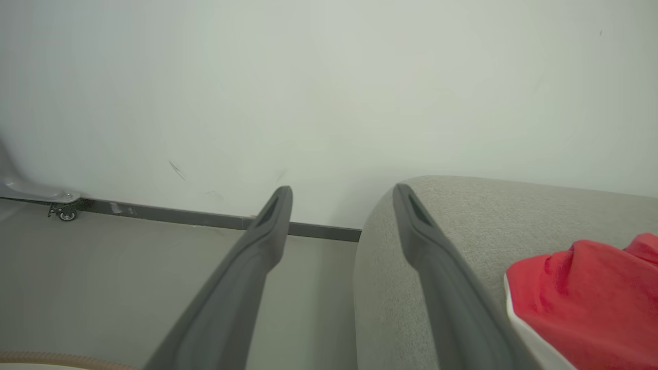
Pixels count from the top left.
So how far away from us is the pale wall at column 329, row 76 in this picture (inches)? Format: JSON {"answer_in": 20.3}
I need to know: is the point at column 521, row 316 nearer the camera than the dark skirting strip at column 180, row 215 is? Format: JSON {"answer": true}
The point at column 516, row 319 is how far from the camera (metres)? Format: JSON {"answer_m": 0.172}
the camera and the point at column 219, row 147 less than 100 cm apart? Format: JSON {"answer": true}
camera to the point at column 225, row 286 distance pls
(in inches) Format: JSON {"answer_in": 2.7}
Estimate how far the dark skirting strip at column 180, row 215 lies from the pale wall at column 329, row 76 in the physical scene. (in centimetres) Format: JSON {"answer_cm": 56.9}
